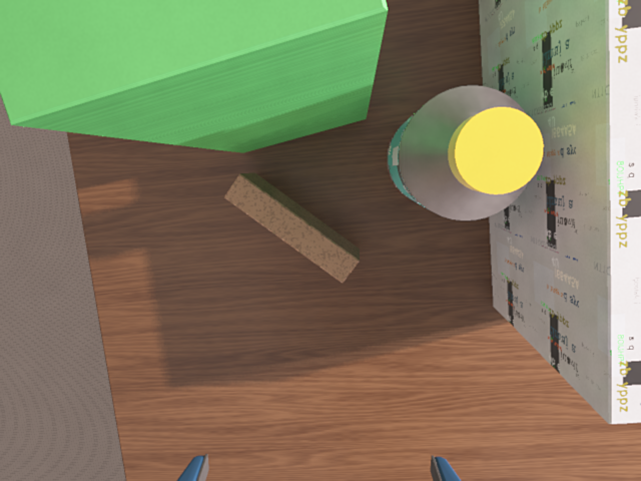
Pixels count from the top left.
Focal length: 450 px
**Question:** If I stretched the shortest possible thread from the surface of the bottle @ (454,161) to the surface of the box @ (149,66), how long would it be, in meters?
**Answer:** roughly 0.02 m

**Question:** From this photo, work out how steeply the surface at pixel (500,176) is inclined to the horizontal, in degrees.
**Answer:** roughly 0 degrees

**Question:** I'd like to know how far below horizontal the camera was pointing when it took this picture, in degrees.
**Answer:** roughly 80 degrees

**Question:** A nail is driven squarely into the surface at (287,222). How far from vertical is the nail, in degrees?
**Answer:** roughly 0 degrees

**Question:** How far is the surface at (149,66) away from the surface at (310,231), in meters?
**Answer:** roughly 0.18 m

